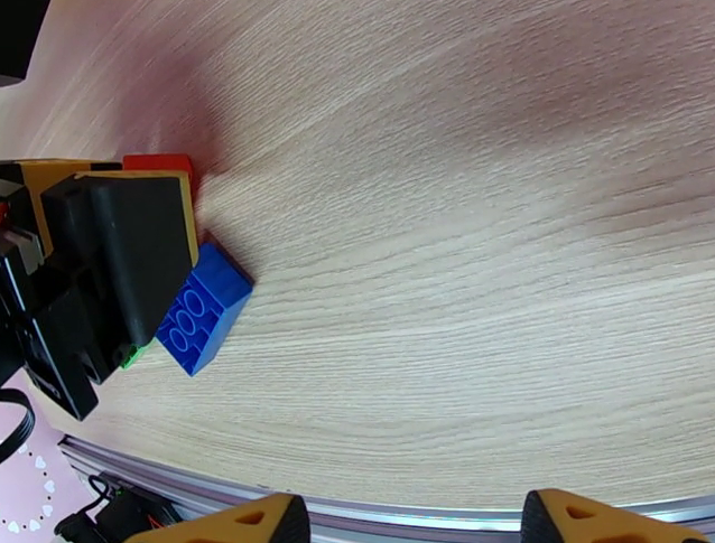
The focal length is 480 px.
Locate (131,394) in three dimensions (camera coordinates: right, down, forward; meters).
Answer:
(-0.186, 0.097, 0.339)

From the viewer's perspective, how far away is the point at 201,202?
20.7 centimetres

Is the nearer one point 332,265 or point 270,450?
point 332,265

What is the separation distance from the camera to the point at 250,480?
295 mm

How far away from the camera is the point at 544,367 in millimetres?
157

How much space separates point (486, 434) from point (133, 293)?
14.6 centimetres

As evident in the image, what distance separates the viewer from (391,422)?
204 millimetres

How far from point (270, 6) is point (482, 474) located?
0.699 ft

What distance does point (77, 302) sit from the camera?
0.118 m

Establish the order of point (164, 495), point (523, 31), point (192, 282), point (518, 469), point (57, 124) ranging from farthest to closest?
1. point (164, 495)
2. point (57, 124)
3. point (192, 282)
4. point (518, 469)
5. point (523, 31)

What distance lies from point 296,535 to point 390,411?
4.80 inches

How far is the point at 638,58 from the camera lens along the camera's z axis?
0.341 feet

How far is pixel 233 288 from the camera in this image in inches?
8.11

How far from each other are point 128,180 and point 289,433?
0.168 meters

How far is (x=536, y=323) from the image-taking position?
0.499ft

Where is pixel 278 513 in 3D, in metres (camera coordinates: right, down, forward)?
(-0.016, 0.045, 0.078)

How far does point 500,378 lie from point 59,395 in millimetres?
156

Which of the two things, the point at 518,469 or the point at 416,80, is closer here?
the point at 416,80

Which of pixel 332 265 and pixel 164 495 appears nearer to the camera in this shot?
pixel 332 265

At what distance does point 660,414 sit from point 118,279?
7.67 inches

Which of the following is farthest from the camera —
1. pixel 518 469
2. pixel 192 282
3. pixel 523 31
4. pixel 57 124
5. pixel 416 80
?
pixel 57 124

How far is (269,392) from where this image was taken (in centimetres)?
23.9

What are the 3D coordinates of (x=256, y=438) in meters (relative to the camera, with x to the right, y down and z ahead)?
(-0.063, 0.099, 0.266)
